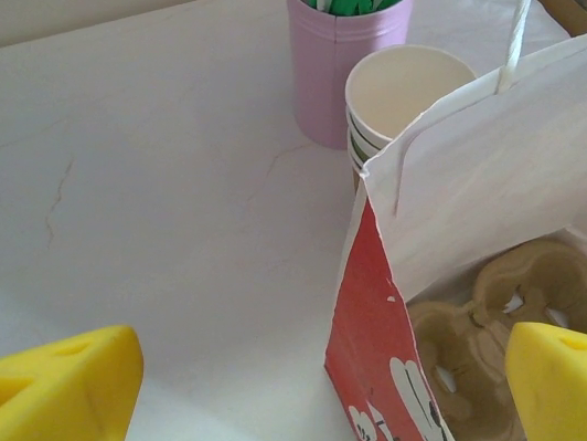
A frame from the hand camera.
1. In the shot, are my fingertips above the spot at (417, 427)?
yes
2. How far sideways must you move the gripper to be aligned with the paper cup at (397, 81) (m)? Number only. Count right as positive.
0.053
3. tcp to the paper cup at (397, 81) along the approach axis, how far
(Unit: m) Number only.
0.234
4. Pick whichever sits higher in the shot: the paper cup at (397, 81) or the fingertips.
the paper cup at (397, 81)
